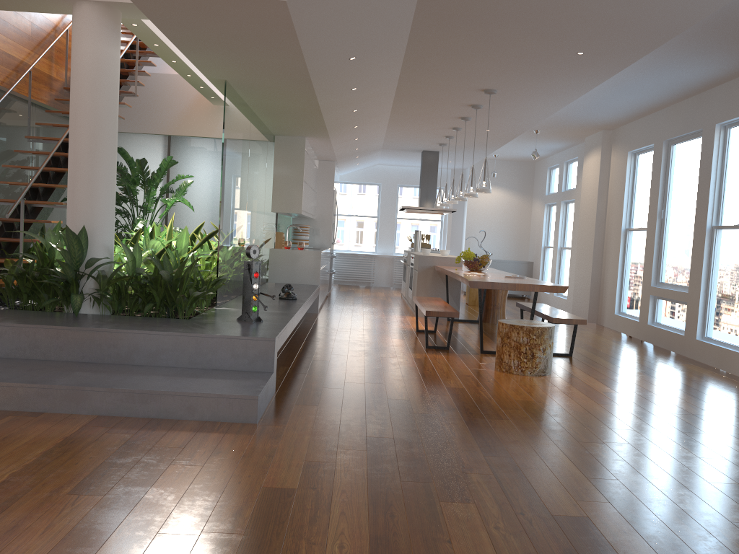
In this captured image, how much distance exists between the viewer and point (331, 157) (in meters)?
10.3

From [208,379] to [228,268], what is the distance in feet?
7.23

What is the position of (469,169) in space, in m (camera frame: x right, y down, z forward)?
(2.00, -2.16, 12.82)

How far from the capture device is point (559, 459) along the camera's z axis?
3.15 meters

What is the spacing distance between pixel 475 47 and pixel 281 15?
1.81m

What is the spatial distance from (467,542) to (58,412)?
7.73 ft

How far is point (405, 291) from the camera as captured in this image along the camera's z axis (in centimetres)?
1057

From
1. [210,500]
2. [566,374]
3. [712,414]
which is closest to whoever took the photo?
[210,500]

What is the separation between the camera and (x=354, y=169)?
12872 mm

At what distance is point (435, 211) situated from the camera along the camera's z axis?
34.5 feet

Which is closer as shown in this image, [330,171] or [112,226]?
[112,226]

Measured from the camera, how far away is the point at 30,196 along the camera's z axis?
5.95m

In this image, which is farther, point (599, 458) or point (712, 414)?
point (712, 414)

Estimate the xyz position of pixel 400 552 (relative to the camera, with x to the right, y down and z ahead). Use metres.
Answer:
(0.10, 0.92, 2.13)

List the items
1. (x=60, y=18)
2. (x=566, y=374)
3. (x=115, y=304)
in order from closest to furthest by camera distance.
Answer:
(x=115, y=304) → (x=566, y=374) → (x=60, y=18)

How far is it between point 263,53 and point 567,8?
2019 mm

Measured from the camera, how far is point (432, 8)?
4107mm

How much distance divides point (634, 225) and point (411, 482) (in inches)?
259

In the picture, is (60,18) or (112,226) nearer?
(112,226)

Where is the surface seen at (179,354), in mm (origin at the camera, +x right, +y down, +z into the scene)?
(-1195, 487, 4021)

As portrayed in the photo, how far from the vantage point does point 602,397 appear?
4550mm

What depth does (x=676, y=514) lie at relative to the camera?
8.43 ft

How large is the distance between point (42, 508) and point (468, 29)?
3853mm
